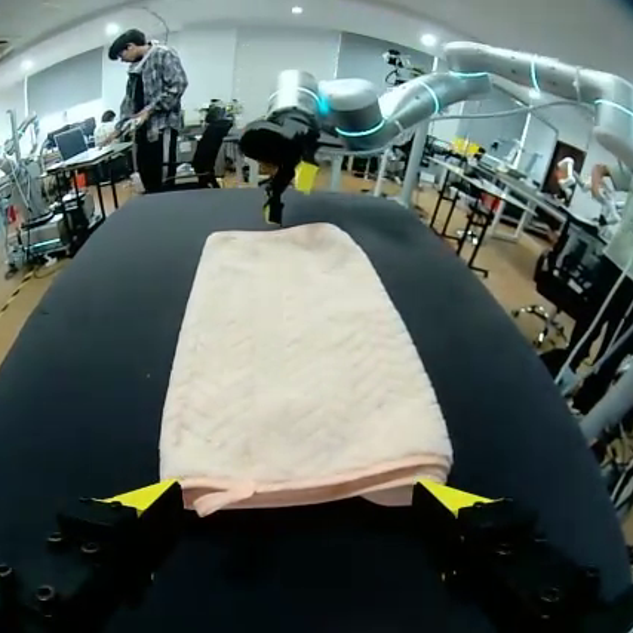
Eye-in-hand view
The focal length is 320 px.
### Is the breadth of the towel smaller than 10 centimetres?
No

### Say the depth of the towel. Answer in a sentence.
In this image, the depth of the towel is roughly 24.4 centimetres.

